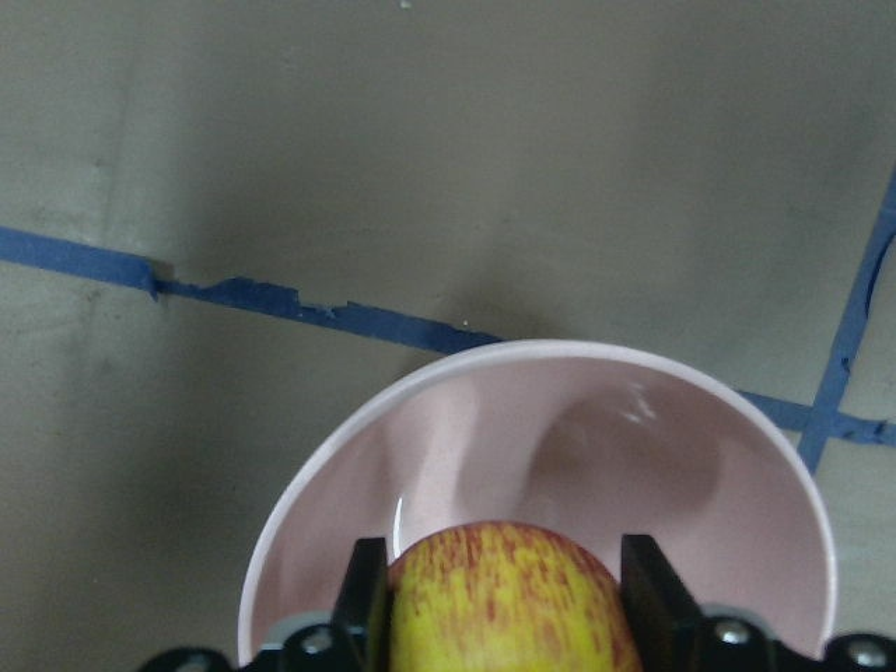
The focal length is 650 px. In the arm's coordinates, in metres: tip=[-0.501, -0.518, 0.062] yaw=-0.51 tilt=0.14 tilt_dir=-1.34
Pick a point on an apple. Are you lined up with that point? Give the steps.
Apple: pixel (496, 595)
Going straight down, the gripper lands at: (471, 472)
Offset right in the picture ≈ -0.006 m, ignoring height (the point only appears right of the landing spot because of the viewpoint)
Offset up in the picture ≈ 0.013 m, ignoring height (the point only appears below the landing spot because of the viewpoint)
Picture right, in the arm's axes = (cos(yaw), sin(yaw)) = (cos(-0.51), sin(-0.51)) = (0.873, -0.488)
Picture up, in the arm's axes = (-sin(yaw), cos(yaw)) = (0.488, 0.873)
Move = offset right × picture right + offset up × picture up = -0.006 × (0.873, -0.488) + 0.013 × (0.488, 0.873) = (0.001, 0.014) m
Target = tip + move = (-0.501, -0.518) + (0.001, 0.014) = (-0.500, -0.504) m
Length of the move = √(0.001² + 0.014²) = 0.014 m
Lined up (within 0.02 m)? 0.014 < 0.02, so yes
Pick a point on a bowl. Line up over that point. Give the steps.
Bowl: pixel (595, 441)
Going straight down, the gripper lands at: (471, 472)
Offset right in the picture ≈ 0.041 m
Offset up in the picture ≈ 0.011 m
Picture right, in the arm's axes = (cos(yaw), sin(yaw)) = (cos(-0.51), sin(-0.51)) = (0.873, -0.488)
Picture up, in the arm's axes = (-sin(yaw), cos(yaw)) = (0.488, 0.873)
Move = offset right × picture right + offset up × picture up = 0.041 × (0.873, -0.488) + 0.011 × (0.488, 0.873) = (0.041, -0.010) m
Target = tip + move = (-0.501, -0.518) + (0.041, -0.010) = (-0.460, -0.528) m
Length of the move = √(0.041² + (-0.010)²) = 0.042 m
Lined up to begin with (within 0.02 m)? 0.042 ≥ 0.02, so no
